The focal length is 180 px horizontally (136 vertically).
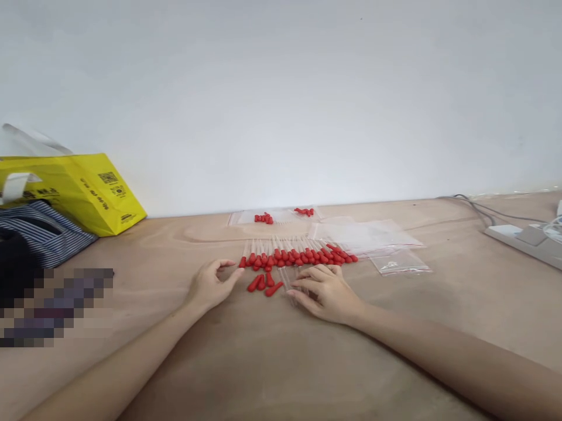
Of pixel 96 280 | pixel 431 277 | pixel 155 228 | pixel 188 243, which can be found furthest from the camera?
pixel 155 228

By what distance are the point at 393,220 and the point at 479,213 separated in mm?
323

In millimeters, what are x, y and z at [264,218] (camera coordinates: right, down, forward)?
(-53, 36, 593)

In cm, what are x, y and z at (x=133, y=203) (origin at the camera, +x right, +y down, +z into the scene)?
(-48.5, -3.3, 63.0)

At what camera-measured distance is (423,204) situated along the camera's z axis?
65.6 centimetres

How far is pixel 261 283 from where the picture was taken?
0.345 m

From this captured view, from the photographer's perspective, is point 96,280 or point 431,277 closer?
point 431,277

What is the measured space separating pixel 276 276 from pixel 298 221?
9.93 inches

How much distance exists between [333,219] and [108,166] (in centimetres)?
69.6

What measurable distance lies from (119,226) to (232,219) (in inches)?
12.87

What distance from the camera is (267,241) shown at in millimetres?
480

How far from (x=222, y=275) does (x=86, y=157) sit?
564 mm

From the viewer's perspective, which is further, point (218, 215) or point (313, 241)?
point (218, 215)

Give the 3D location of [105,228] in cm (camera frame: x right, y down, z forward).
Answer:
(-49.7, 7.0, 54.8)

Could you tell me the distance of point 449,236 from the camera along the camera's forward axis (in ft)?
1.516

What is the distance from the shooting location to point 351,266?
0.383 metres

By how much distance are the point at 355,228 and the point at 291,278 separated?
262 millimetres

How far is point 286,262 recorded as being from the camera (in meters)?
0.394

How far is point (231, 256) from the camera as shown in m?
0.434

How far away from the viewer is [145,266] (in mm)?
430

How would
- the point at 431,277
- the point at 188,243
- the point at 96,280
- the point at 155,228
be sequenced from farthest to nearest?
1. the point at 155,228
2. the point at 188,243
3. the point at 96,280
4. the point at 431,277

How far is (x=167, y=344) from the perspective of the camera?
9.70 inches

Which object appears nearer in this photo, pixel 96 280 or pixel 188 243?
pixel 96 280
